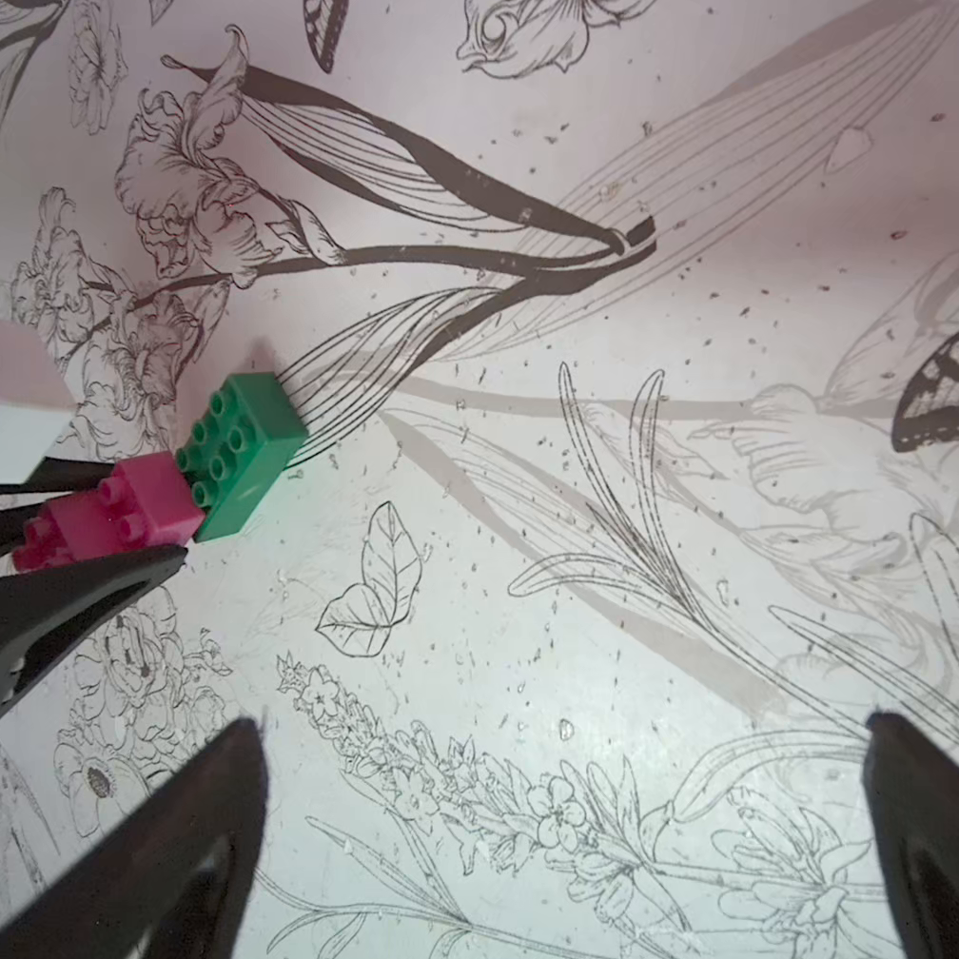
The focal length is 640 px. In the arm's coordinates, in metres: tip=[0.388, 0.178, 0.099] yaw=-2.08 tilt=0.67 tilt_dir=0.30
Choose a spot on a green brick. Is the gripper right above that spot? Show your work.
Green brick: pixel (239, 452)
Where the gripper would land: (731, 587)
Offset right in the picture ≈ -0.180 m
Offset up in the picture ≈ 0.025 m
Picture right, in the arm's axes = (cos(yaw), sin(yaw)) = (cos(-2.08), sin(-2.08)) = (-0.487, -0.873)
Picture up, in the arm's axes = (-sin(yaw), cos(yaw)) = (0.873, -0.487)
Move = offset right × picture right + offset up × picture up = -0.180 × (-0.487, -0.873) + 0.025 × (0.873, -0.487) = (0.109, 0.145) m
Target = tip + move = (0.388, 0.178) + (0.109, 0.145) = (0.497, 0.323) m
Length of the move = √(0.109² + 0.145²) = 0.181 m
Lined up (within 0.02 m)? 0.181 ≥ 0.02, so no
